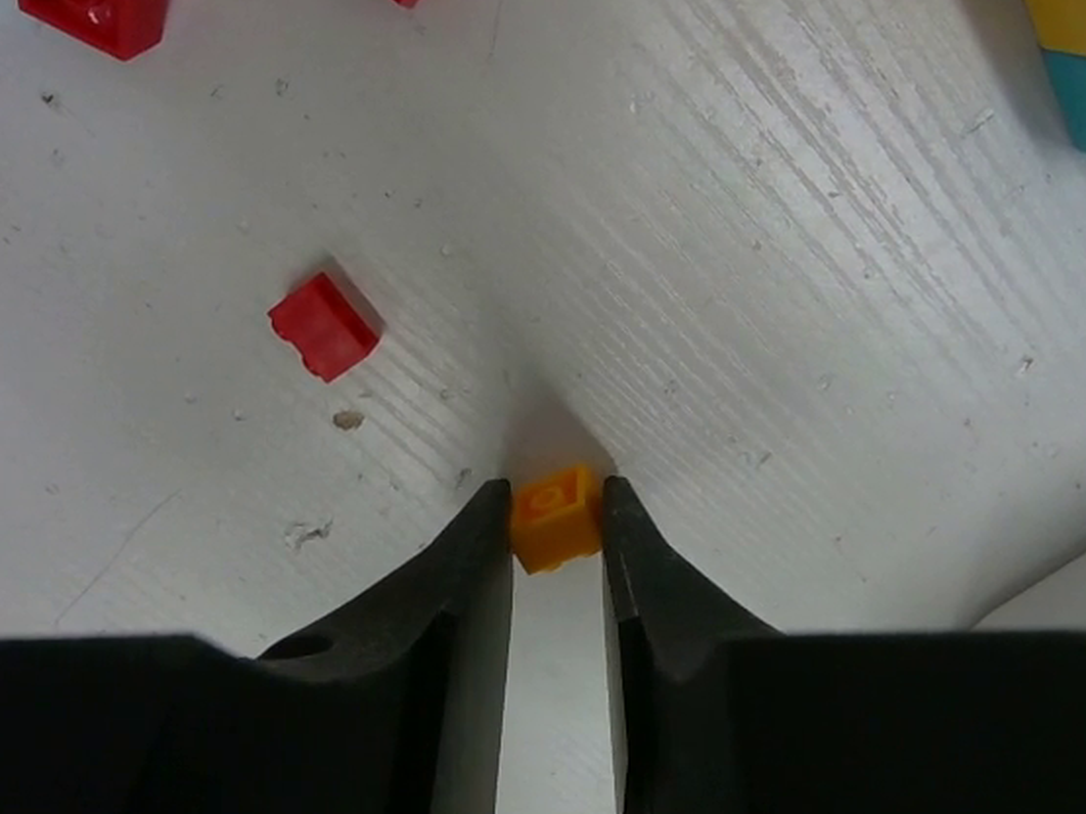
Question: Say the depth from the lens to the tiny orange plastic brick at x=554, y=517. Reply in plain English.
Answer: The tiny orange plastic brick at x=554, y=517 sits about 0.137 m away.

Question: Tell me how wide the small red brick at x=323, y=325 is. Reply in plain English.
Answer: Just about 0.016 m.

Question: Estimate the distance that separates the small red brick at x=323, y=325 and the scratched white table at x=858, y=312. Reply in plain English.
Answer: Around 0.093 m, point to point.

